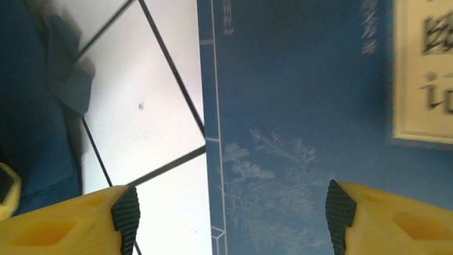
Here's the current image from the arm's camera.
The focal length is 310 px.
Which is the closer one to the gripper tips, the yellow label at <435, 67> or the navy backpack at <13, 67>?
Comparing distances from the fingertips to the yellow label at <435, 67> and to the navy backpack at <13, 67>, the shorter one belongs to the yellow label.
